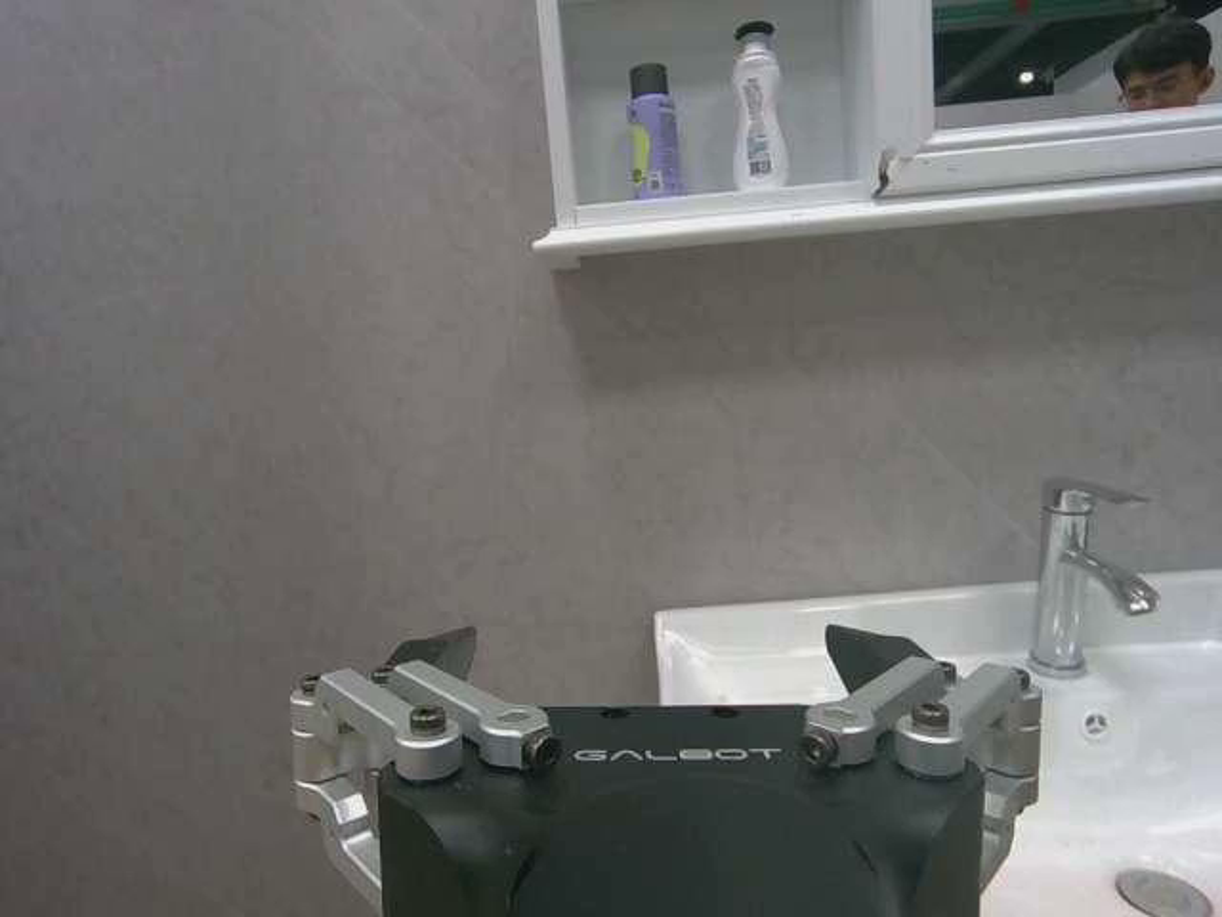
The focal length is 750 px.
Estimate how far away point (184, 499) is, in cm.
81.5
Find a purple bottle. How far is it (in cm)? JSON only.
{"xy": [652, 109], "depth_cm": 66.1}
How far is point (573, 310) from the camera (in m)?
0.765
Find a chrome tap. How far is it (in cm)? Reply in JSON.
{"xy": [1066, 562], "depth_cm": 69.9}
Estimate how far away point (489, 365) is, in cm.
77.8
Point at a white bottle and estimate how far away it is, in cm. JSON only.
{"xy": [760, 153], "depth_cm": 66.1}
